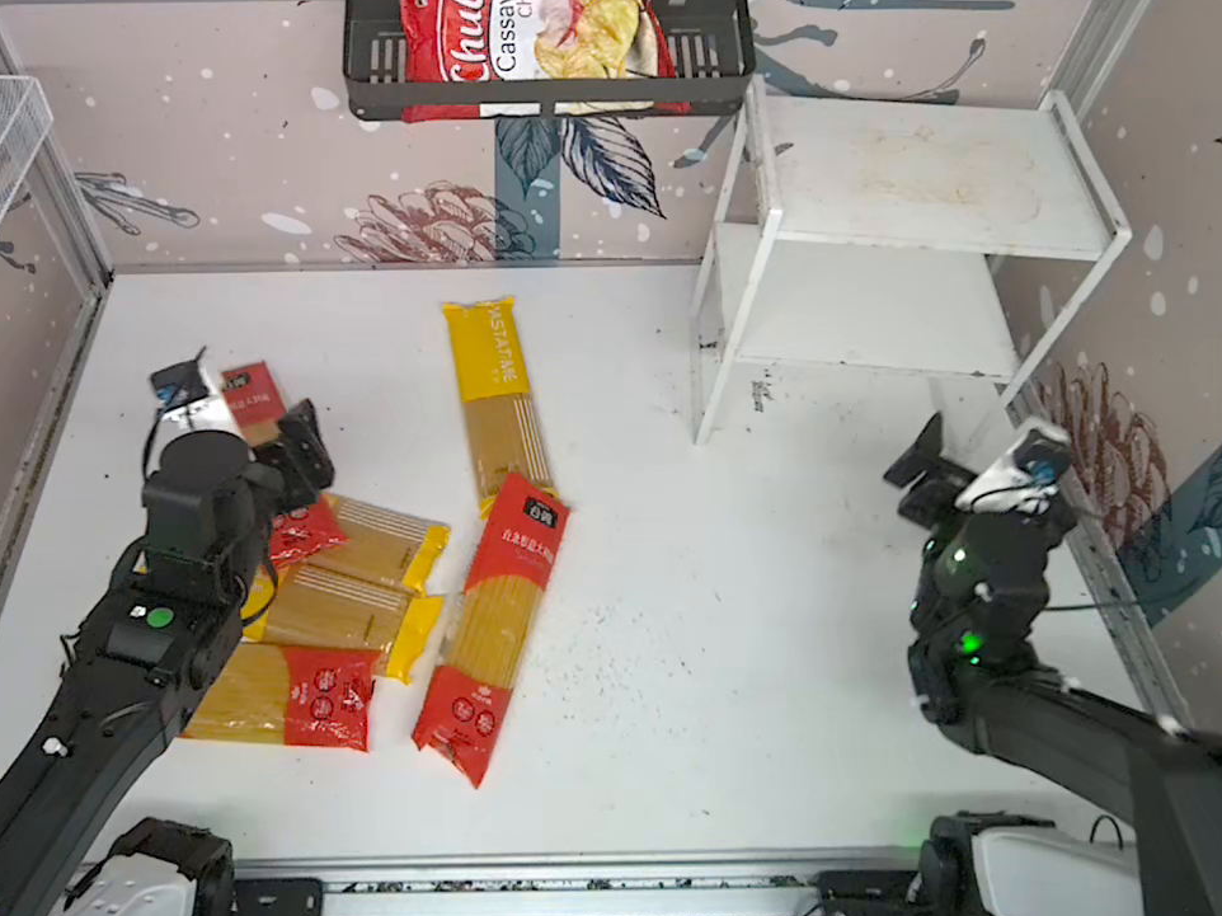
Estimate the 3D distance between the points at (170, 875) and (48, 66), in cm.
85.1
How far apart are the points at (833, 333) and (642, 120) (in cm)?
36.1
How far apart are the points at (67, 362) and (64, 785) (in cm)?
81.8
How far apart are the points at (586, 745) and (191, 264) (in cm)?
81.5
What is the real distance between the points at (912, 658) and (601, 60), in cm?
58.9
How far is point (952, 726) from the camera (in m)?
0.674
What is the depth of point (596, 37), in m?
0.890
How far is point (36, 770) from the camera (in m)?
0.487
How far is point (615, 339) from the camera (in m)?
1.147
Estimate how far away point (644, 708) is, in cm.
86.6
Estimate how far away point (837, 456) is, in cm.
106.1
